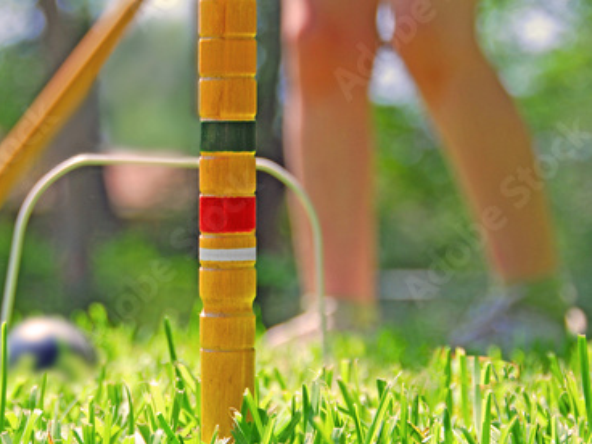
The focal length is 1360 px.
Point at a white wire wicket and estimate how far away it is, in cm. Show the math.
Position in the image: (140, 160)
Opposite edges: (15, 224), (311, 201)
Apparent span = sqrt((311 - 15)**2 + (224 - 201)**2) = 297 px
Physical span ~ 19.8 cm
Depth = focal length * physical span / apparent span = 1360 * 19.8 / 297 = 90.7 cm
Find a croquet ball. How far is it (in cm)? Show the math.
Position in the image: (49, 345)
Opposite edges: (8, 340), (94, 349)
Apparent span = sqrt((94 - 8)**2 + (349 - 340)**2) = 86 px
Physical span ~ 7.3 cm
Depth = focal length * physical span / apparent span = 1360 * 7.3 / 86 = 115.4 cm
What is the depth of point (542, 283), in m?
1.207
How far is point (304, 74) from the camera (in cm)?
129.8
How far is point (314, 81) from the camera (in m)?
1.293
